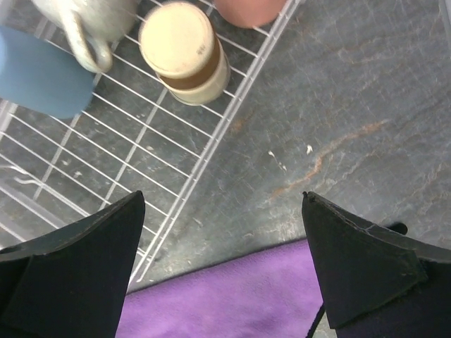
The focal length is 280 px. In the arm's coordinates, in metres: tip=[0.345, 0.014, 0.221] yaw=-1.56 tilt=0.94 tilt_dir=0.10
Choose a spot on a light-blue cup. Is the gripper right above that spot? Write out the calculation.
Light-blue cup: pixel (43, 79)
Where the gripper would land: (243, 190)
Offset right in the image ≈ -0.187 m
Offset up in the image ≈ 0.111 m
Image right, in the arm's axes = (cos(yaw), sin(yaw)) = (cos(-1.56), sin(-1.56)) = (0.011, -1.000)
Image up, in the arm's axes = (-sin(yaw), cos(yaw)) = (1.000, 0.011)
Move = offset right × image right + offset up × image up = -0.187 × (0.011, -1.000) + 0.111 × (1.000, 0.011) = (0.109, 0.188) m
Target = tip + move = (0.345, 0.014) + (0.109, 0.188) = (0.454, 0.202) m
Distance to move = √(0.109² + 0.188²) = 0.217 m
Lined up (within 0.02 m)? 0.217 ≥ 0.02, so no
